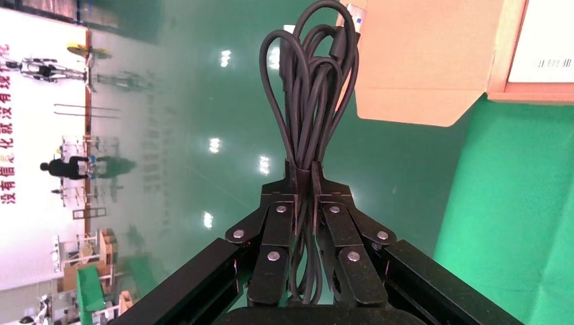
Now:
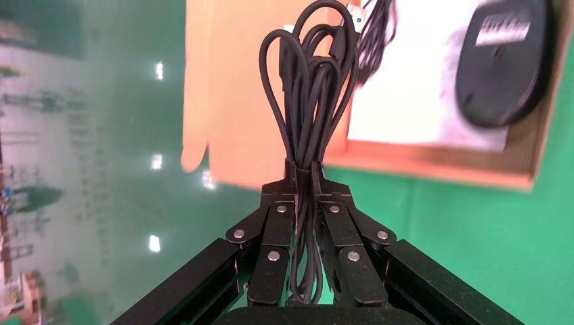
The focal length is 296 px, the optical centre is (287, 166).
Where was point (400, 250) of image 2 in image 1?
on the gripper
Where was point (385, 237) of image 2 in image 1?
on the gripper
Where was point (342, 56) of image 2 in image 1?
on the gripper
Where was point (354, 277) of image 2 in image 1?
on the gripper
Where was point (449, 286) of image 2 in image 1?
on the gripper
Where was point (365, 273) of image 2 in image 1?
on the gripper
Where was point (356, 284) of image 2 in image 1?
on the gripper
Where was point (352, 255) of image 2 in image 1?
on the gripper
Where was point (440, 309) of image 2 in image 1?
on the gripper
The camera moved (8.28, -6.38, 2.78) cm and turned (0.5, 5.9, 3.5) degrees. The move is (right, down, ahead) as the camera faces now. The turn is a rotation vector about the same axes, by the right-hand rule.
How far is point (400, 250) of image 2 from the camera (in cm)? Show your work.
Match in image 1: it moves with the camera, so can't triangulate
Depth by eye ≈ 10.0 cm
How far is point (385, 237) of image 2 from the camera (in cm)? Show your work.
Match in image 1: it moves with the camera, so can't triangulate
Depth by eye ≈ 10.6 cm
